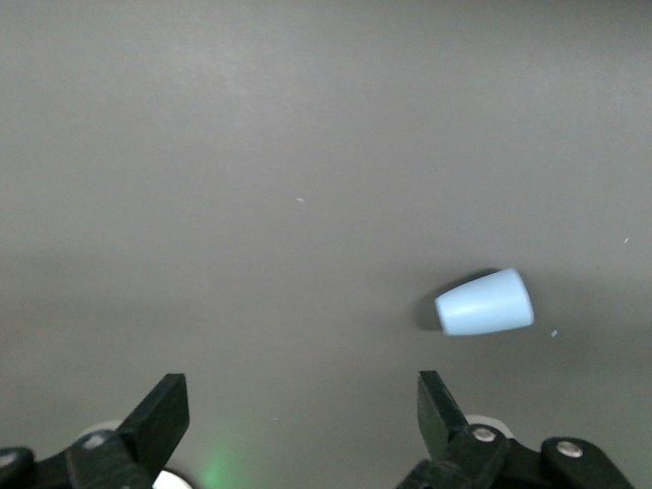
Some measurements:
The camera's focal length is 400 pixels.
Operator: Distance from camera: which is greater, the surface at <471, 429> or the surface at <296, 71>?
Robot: the surface at <296, 71>
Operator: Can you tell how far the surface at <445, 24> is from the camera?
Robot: 481 millimetres
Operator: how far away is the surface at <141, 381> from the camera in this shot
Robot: 620 millimetres
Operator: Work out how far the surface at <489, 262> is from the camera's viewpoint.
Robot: 547 millimetres
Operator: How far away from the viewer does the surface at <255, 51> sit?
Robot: 500 millimetres
